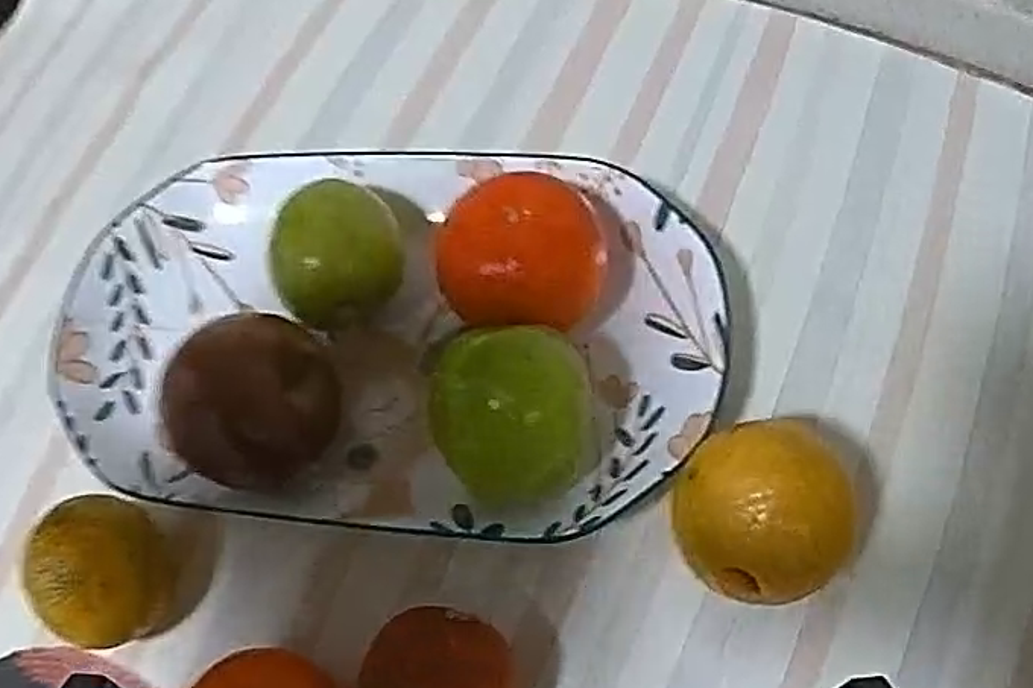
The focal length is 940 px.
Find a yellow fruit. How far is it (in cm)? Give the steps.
Location: (764, 509)
Opposite edges: (714, 591), (824, 433)
Size in the image = √((824 − 714)² + (591 − 433)²) = 193 px
Physical size ≈ 6.3 cm
Depth = focal length × physical size ÷ size in the image = 940 × 6.3 ÷ 193 = 30.7 cm
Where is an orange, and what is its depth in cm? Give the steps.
Location: (521, 249)
Opposite edges: (435, 243), (609, 255)
Size in the image = √((609 − 435)² + (255 − 243)²) = 174 px
Physical size ≈ 6.3 cm
Depth = focal length × physical size ÷ size in the image = 940 × 6.3 ÷ 174 = 34.0 cm
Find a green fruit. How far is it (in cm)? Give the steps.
Location: (334, 255)
Opposite edges: (318, 179), (354, 323)
Size in the image = √((354 − 318)² + (323 − 179)²) = 148 px
Physical size ≈ 5.8 cm
Depth = focal length × physical size ÷ size in the image = 940 × 5.8 ÷ 148 = 36.8 cm
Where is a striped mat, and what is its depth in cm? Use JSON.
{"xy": [1014, 371], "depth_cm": 33.6}
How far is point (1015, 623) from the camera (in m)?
0.305
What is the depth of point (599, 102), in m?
0.411
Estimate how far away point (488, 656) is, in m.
0.296
